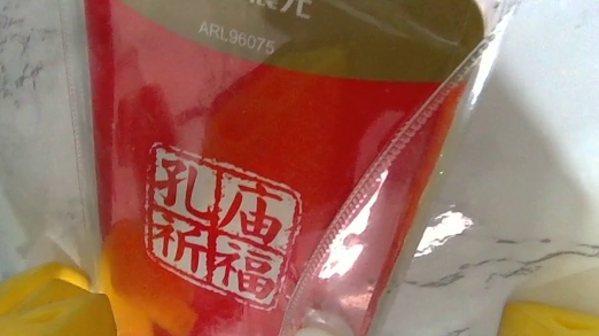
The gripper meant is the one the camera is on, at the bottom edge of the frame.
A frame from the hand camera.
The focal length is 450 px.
Where do I need to move, side to side and up and down, to be pointing at the pouch near 270,154? (in mm) Digits only. Use signs: + is left and down.
7, -34
Is the pouch near 270,154 still farther away than 20 mm along the line the tool tip is pointing? Write 1 for yes and 0 for no.
0
